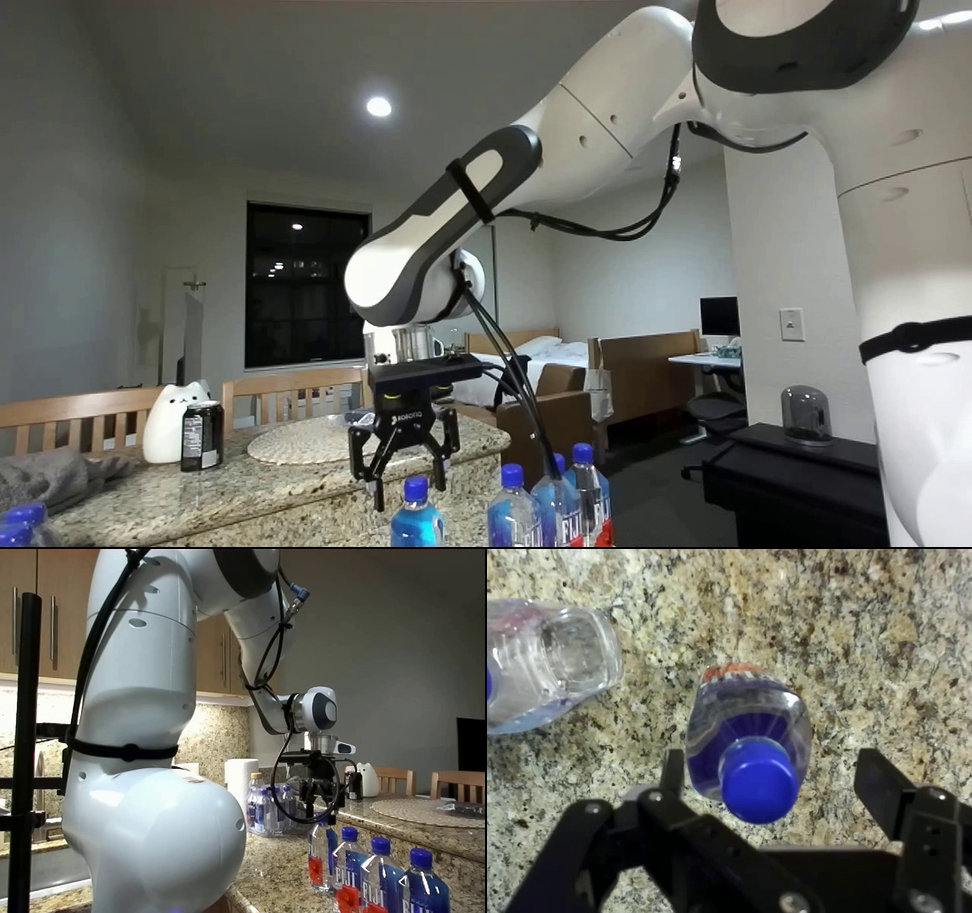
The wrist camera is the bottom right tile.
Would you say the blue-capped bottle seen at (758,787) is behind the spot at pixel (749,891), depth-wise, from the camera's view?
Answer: Yes
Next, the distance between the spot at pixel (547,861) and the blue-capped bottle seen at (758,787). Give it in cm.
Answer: 7.7 centimeters
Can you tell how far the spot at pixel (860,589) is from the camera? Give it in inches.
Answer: 11.6 inches
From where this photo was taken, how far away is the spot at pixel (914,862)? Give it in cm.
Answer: 8.4 centimeters
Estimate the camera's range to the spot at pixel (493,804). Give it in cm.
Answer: 33.3 centimeters
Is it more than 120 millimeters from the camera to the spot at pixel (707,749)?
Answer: Yes
